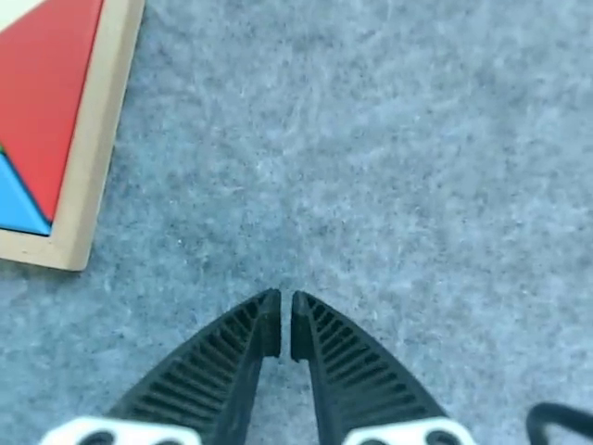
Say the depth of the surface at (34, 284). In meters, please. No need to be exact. 0.14 m.
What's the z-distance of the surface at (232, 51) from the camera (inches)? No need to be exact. The surface at (232, 51) sits about 6 in away.
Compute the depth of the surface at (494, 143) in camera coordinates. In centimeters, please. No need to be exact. That's 14 cm.
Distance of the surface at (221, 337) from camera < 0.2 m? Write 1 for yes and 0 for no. 1
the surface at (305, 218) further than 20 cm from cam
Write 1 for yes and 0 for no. 0
